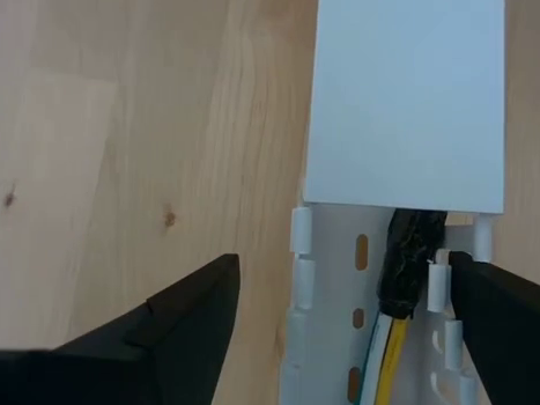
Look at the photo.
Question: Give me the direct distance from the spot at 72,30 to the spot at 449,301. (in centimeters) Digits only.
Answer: 19.5

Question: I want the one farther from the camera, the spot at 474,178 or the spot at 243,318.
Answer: spot at 243,318

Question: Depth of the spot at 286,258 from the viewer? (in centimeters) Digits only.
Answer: 15.7

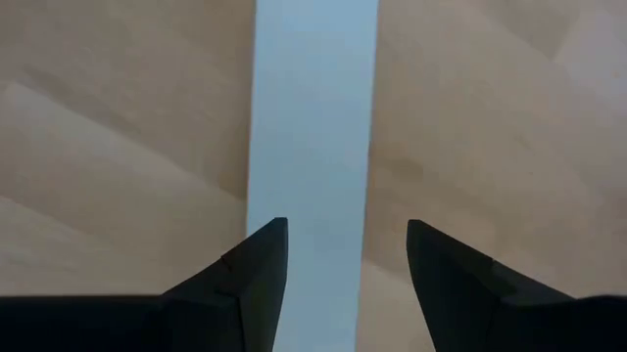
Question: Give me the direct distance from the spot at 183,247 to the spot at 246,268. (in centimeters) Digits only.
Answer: 9.1

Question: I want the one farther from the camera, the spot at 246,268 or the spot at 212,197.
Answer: spot at 212,197

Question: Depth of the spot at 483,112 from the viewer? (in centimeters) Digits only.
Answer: 15.6

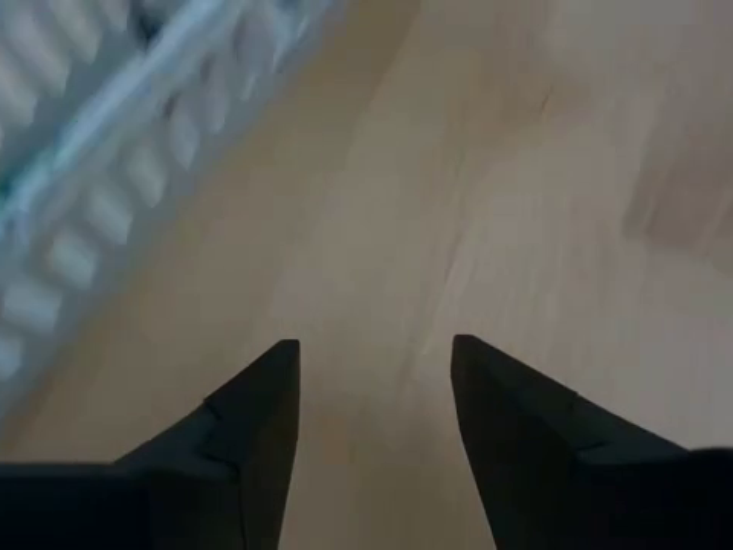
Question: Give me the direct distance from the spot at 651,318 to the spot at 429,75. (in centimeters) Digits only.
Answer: 10.2

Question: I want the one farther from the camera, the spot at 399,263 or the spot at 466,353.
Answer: spot at 399,263

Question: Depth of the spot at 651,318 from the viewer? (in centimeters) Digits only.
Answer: 14.5

